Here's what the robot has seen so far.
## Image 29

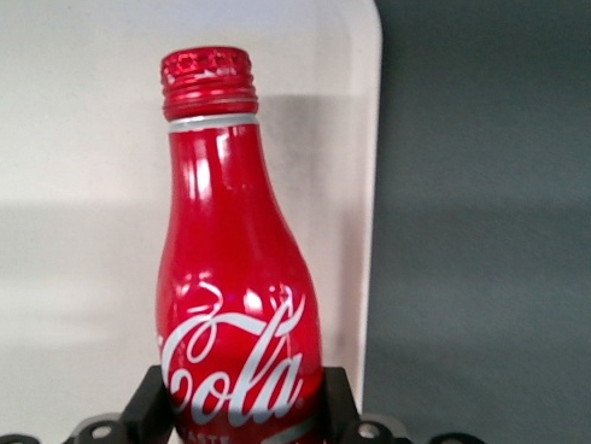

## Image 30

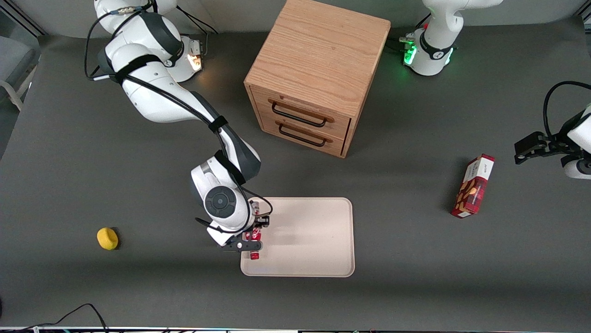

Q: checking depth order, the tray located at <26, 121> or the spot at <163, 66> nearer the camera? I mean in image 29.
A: The spot at <163, 66>.
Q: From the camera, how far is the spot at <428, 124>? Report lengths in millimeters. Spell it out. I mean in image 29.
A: One hundred ninety-nine millimetres.
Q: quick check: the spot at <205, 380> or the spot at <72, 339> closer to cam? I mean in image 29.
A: The spot at <205, 380>.
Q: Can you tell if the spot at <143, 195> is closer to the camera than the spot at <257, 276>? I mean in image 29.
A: No.
